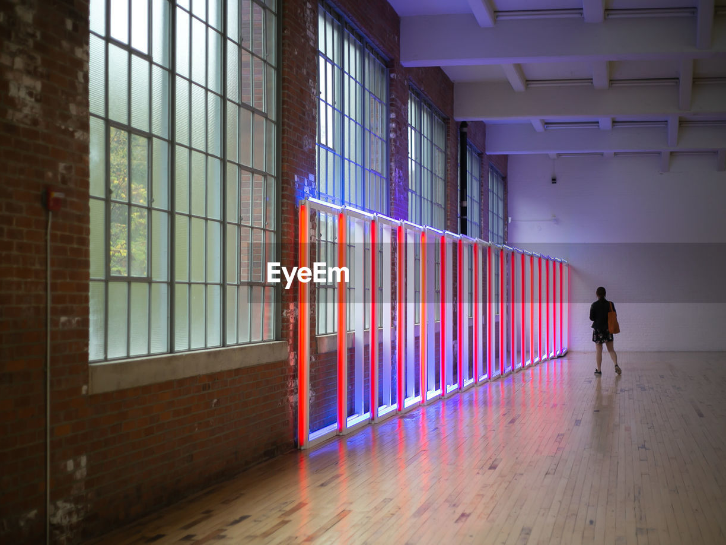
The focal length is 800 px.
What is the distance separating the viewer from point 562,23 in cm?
1007

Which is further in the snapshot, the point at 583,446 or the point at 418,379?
the point at 418,379

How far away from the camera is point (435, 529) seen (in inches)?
184

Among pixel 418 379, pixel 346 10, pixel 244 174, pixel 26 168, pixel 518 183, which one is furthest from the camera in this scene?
pixel 518 183

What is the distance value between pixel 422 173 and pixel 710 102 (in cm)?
497

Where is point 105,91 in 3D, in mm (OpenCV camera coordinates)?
(-1475, -1036, 4575)

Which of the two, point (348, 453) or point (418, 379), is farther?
point (418, 379)

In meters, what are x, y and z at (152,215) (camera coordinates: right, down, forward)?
(-1.33, -0.36, 5.03)

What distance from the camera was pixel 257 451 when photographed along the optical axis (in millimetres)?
6350

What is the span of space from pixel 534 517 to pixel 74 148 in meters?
3.45

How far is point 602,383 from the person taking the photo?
41.5ft

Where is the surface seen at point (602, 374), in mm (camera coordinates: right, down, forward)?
(4257, 1809, 14205)

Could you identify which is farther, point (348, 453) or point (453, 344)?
point (453, 344)

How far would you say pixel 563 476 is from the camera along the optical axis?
20.0 ft

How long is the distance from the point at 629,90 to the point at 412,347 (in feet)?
21.3

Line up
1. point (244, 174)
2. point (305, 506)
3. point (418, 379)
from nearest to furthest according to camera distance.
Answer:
point (305, 506)
point (244, 174)
point (418, 379)

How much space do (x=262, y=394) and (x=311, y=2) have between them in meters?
3.70

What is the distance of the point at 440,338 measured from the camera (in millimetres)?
10979

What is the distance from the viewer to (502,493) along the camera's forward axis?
18.3ft

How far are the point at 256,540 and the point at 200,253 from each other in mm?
2109

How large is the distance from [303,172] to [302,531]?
361 centimetres

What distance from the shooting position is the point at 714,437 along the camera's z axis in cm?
784

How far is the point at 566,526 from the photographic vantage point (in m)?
4.75
